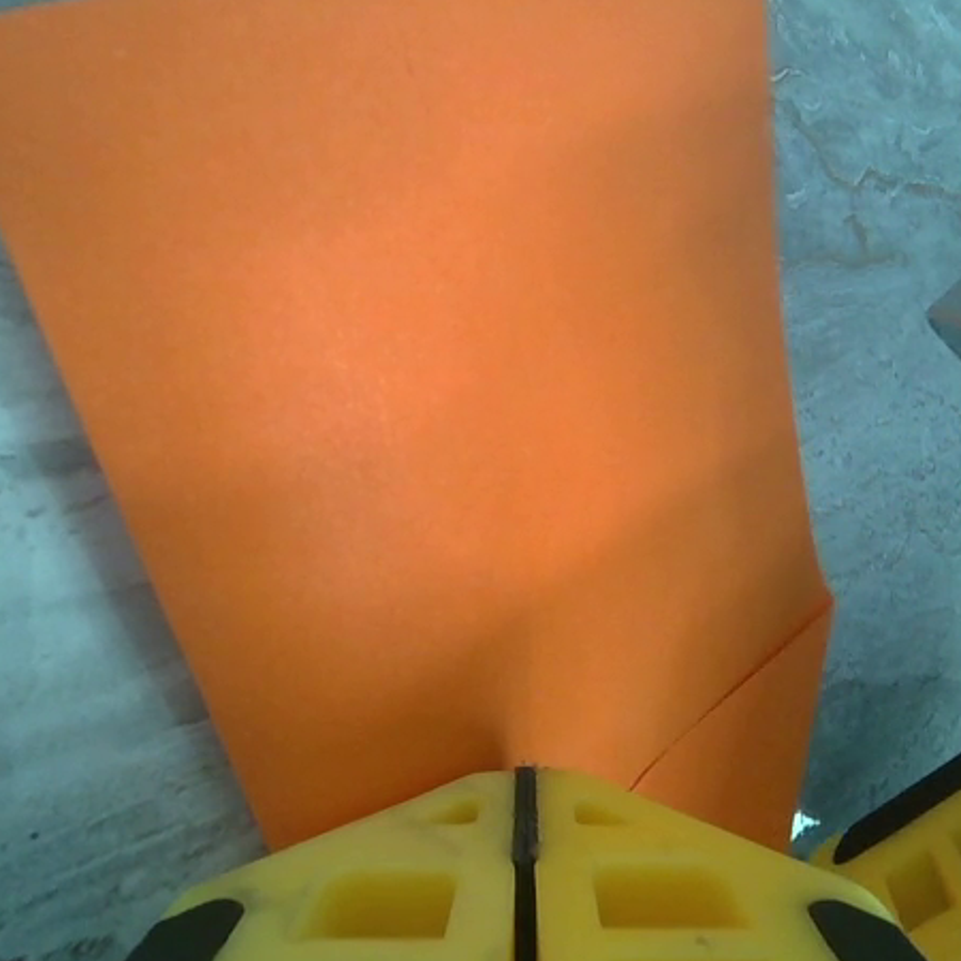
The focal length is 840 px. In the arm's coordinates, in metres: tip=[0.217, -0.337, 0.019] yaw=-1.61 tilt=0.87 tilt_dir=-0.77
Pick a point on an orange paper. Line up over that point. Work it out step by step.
Orange paper: at (400, 272)
Where the gripper would land: (497, 811)
Gap right in the picture: about -0.016 m
Gap up in the picture: about 0.059 m
Picture right, in the arm's axes = (cos(yaw), sin(yaw)) = (cos(-1.61), sin(-1.61)) = (-0.039, -0.999)
Picture up, in the arm's axes = (-sin(yaw), cos(yaw)) = (0.999, -0.039)
Move = gap right * picture right + gap up * picture up = -0.016 * (-0.039, -0.999) + 0.059 * (0.999, -0.039) = (0.060, 0.014) m
Goal = tip + move = (0.217, -0.337) + (0.060, 0.014) = (0.277, -0.323) m
Length of the move = sqrt(0.060^2 + 0.014^2) = 0.062 m
Lined up already (within 0.02 m)? 0.062 >= 0.02, so no
